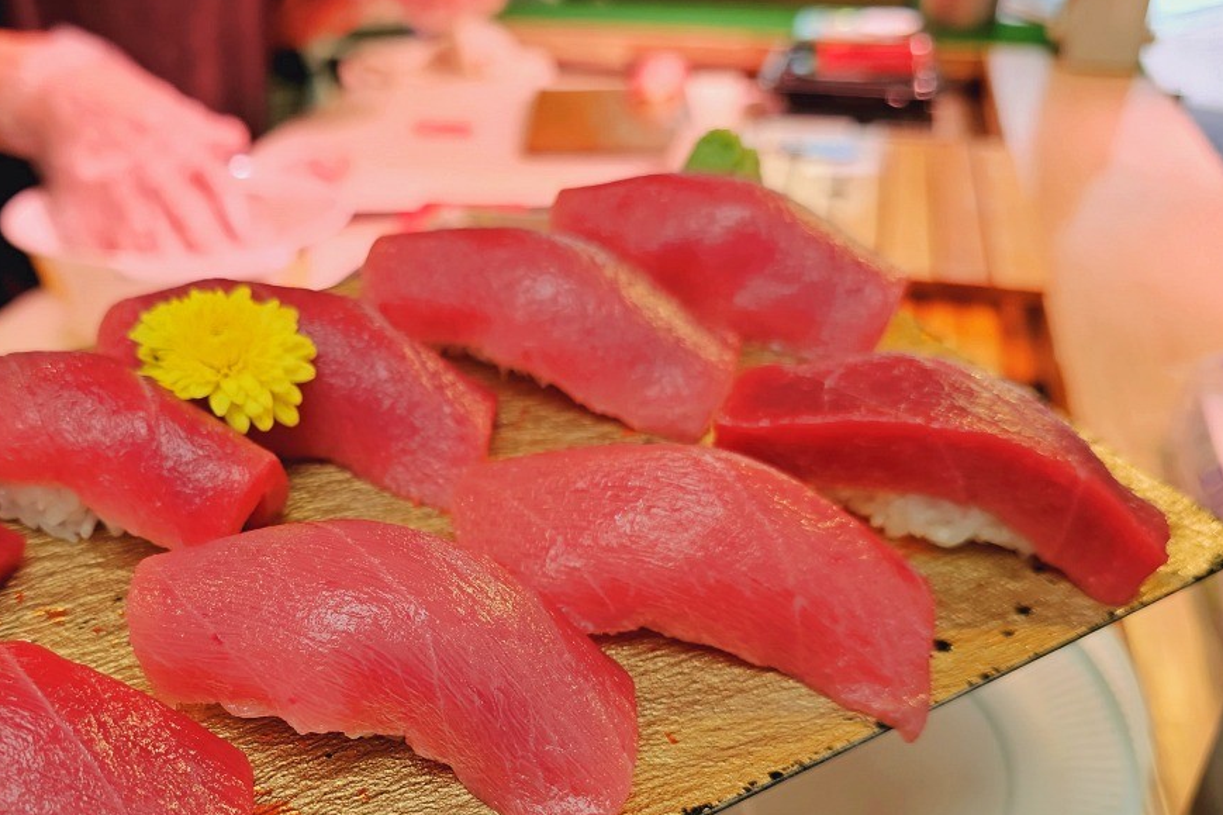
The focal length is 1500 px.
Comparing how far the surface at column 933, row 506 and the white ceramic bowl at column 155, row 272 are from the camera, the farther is the white ceramic bowl at column 155, row 272.
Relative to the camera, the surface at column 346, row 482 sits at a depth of 21.5 inches.
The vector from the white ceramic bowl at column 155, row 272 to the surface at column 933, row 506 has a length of 17.5 inches.
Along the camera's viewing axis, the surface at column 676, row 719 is 17.6 inches out.
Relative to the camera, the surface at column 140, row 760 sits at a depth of 15.8 inches.
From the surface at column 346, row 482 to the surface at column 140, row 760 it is 7.0 inches.
